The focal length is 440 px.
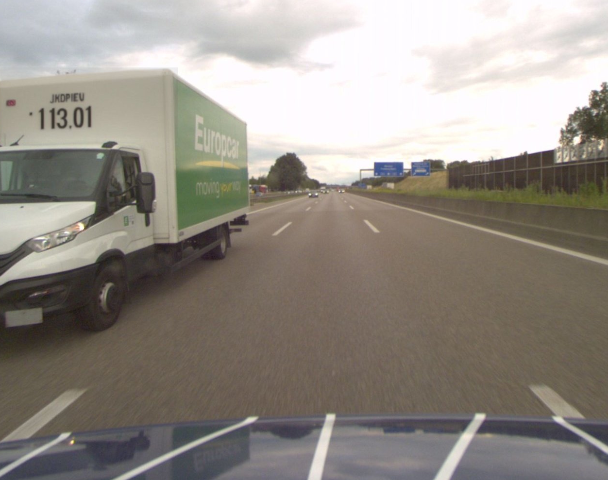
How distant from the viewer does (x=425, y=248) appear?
1161 centimetres

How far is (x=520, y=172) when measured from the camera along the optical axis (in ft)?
238

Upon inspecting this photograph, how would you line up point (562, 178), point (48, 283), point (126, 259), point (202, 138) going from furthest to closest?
1. point (562, 178)
2. point (202, 138)
3. point (126, 259)
4. point (48, 283)

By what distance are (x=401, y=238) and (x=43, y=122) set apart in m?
10.2

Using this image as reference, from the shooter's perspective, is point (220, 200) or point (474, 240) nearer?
point (220, 200)

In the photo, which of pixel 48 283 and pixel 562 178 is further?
pixel 562 178

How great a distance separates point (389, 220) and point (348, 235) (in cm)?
628

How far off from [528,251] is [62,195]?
9.76 m

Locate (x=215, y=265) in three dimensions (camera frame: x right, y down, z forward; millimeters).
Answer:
(-1992, 539, 10230)

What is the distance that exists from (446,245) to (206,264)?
629 cm

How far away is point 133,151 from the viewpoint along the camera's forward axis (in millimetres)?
6531

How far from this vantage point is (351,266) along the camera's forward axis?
930 centimetres

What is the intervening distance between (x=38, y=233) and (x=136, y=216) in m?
1.60

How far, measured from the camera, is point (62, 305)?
177 inches

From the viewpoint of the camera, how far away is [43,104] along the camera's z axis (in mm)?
6561

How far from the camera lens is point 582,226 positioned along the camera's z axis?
9.98 m

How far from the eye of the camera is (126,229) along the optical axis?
19.0 feet

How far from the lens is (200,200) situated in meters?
7.86

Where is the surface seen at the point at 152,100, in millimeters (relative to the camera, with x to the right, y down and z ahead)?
(-2213, -2035, 6390)

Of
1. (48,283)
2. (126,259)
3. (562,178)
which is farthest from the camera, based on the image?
(562,178)

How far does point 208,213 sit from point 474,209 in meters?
13.1

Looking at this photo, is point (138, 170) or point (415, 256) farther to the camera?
point (415, 256)

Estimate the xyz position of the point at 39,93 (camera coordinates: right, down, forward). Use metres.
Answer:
(-3.90, -2.16, 6.56)
